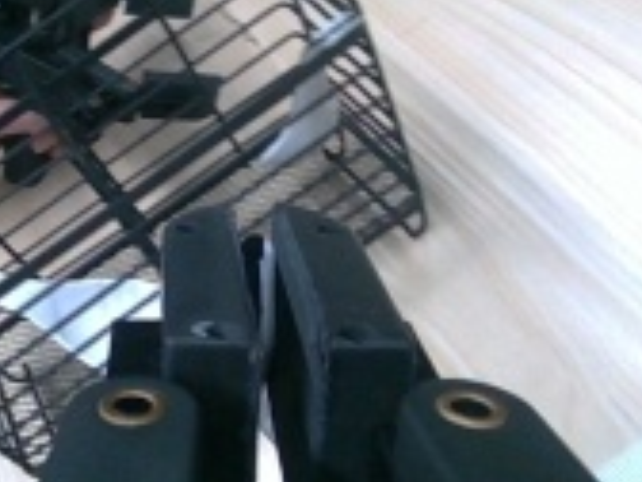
Q1. For this image, is the camera closer to the point at 536,93 or not, when compared with the point at 471,369?
A1. No

Q2. Which is further off, the point at 445,476 or the point at 624,403?
A2. The point at 624,403

Q3. Checking: how far is the point at 571,105 from my camera right now? No need to be exact.
A3. 396 mm

Q4. Please report the distance between the lens and the point at 548,457. No need to be exact.
A4. 68 mm

Q5. At what distance from the camera does the point at 437,147 appear? No need to be exact.
A5. 404 mm

